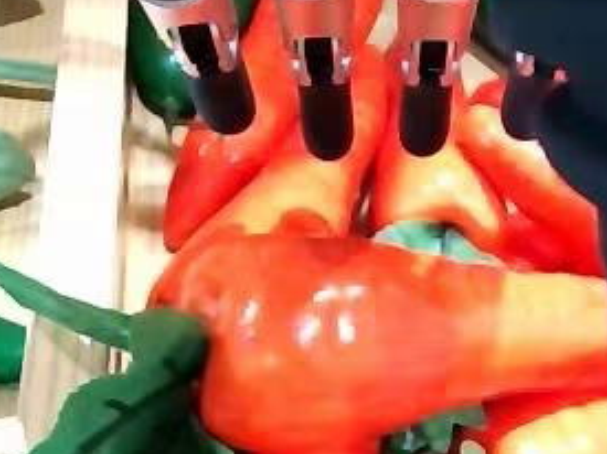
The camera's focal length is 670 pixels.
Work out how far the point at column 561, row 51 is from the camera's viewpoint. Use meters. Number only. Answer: 0.058
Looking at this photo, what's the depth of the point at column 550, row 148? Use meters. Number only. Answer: 0.064
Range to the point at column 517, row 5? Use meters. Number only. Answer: 0.062
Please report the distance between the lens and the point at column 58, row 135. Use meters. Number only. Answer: 0.187
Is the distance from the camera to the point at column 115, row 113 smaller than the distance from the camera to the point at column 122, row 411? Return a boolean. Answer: false
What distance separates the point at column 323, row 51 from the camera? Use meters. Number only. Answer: 0.143
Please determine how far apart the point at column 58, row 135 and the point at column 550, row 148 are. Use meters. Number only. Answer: 0.151
